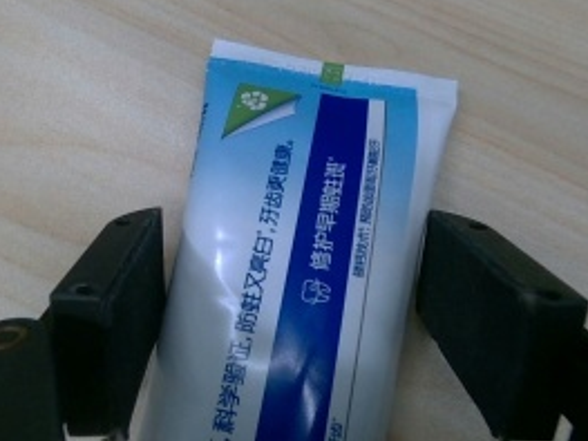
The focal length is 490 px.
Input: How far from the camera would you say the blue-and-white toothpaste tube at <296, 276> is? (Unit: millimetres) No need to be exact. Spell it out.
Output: eighty-nine millimetres
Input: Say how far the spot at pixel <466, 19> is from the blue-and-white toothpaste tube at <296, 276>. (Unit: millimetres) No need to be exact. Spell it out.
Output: eighty-four millimetres
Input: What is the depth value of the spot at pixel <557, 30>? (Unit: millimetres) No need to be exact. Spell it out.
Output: one hundred twenty-eight millimetres
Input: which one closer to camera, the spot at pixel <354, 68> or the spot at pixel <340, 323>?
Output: the spot at pixel <340, 323>
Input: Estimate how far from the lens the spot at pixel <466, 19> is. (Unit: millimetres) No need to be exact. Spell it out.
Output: one hundred twenty-seven millimetres
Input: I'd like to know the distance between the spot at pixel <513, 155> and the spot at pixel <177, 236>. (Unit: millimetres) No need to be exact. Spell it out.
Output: eighty-one millimetres
